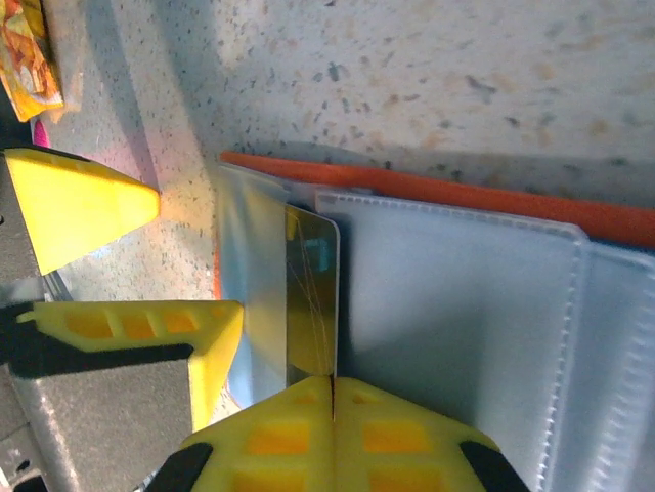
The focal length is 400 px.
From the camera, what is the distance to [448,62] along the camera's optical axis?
77 mm

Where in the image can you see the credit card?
[312,297]

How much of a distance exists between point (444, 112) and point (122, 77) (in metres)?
0.202

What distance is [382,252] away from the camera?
0.085 m

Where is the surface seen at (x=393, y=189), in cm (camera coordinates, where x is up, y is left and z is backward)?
(1.4, -1.4, -9.0)

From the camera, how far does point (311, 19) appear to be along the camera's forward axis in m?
0.103

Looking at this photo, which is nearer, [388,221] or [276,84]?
[388,221]

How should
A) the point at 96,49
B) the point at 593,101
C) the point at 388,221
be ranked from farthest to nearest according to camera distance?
the point at 96,49 > the point at 388,221 > the point at 593,101

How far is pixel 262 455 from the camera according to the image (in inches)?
2.42

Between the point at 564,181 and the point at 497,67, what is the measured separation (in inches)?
0.93

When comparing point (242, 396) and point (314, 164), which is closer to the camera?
point (314, 164)

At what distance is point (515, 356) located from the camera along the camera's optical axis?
6.7 centimetres

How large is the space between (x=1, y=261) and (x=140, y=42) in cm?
11.7

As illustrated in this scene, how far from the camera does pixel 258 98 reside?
12.5 cm

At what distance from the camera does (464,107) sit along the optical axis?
0.251ft

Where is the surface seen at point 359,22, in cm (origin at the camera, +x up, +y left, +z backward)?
(5.2, -0.7, -9.2)

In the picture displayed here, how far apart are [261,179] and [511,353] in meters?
0.082

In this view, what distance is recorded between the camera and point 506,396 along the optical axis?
6.9cm
